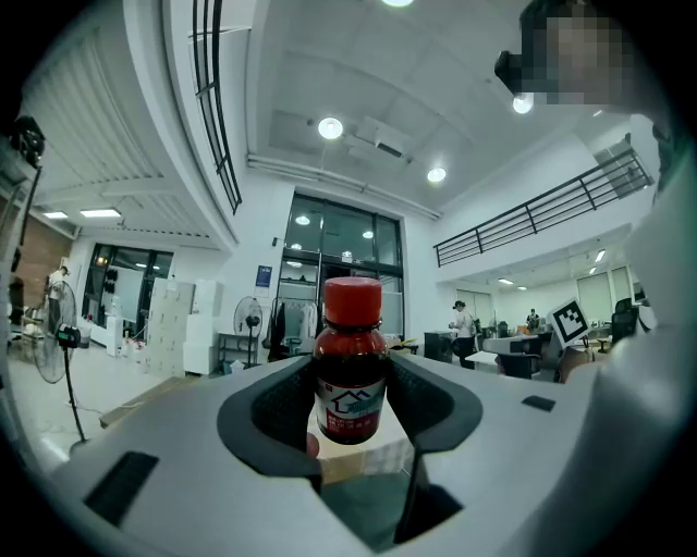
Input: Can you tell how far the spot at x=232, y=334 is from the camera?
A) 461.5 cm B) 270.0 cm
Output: B
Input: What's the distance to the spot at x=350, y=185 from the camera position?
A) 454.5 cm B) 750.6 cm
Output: A
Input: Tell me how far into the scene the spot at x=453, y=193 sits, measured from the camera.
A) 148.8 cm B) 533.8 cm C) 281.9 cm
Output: B
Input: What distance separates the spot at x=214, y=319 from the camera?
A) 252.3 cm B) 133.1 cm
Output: A
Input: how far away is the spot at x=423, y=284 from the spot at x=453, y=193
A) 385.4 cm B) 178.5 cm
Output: A
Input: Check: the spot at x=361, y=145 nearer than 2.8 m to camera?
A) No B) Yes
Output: A
